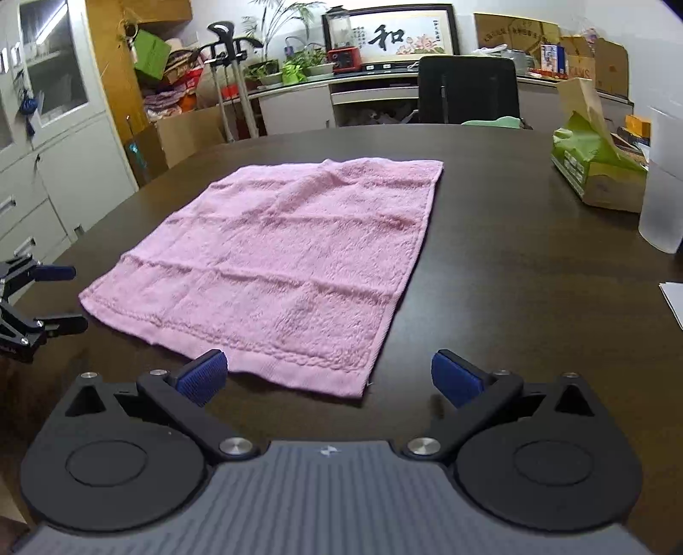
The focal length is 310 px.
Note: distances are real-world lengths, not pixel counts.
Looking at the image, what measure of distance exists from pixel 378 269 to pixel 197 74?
2365 mm

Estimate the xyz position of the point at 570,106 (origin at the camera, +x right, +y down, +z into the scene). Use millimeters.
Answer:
(326, -238, 291)

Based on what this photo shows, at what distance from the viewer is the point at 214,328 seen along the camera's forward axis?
0.22 meters

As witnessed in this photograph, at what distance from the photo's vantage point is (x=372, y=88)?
148.1cm

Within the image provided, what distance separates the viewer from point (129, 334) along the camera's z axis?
22.9 centimetres

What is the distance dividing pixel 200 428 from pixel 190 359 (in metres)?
0.15

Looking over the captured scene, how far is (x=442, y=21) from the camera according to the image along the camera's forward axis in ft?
4.67

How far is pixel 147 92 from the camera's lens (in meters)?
1.69

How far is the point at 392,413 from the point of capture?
0.15 meters

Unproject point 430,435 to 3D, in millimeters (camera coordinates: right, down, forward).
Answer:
(22, 34, 61)

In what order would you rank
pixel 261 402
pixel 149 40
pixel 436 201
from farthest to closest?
pixel 149 40 → pixel 436 201 → pixel 261 402

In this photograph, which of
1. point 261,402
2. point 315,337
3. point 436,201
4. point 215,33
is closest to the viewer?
point 261,402

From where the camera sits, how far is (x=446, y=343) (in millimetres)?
177

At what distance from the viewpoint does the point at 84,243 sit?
16.92 inches

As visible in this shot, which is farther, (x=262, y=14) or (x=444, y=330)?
(x=262, y=14)

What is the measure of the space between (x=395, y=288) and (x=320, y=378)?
0.09 metres

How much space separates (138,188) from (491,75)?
5.499 ft

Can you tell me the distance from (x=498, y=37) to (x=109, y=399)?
7.610 ft

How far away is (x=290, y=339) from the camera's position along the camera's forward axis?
0.654 ft

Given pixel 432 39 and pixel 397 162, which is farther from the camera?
pixel 432 39

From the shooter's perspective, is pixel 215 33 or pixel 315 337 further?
pixel 215 33

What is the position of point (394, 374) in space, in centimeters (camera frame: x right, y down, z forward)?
(3.5, 5.2, 16.9)

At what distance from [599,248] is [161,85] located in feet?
8.38
